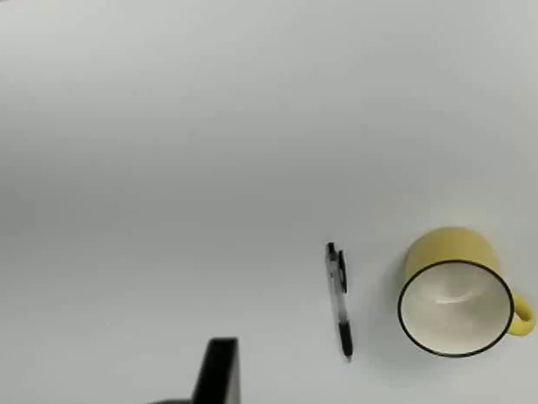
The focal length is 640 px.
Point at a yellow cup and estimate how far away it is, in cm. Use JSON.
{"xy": [459, 307], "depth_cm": 61.2}
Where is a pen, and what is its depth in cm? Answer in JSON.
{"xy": [336, 256], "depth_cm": 63.2}
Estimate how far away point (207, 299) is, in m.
0.686
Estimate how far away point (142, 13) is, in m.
0.544
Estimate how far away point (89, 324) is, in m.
0.730
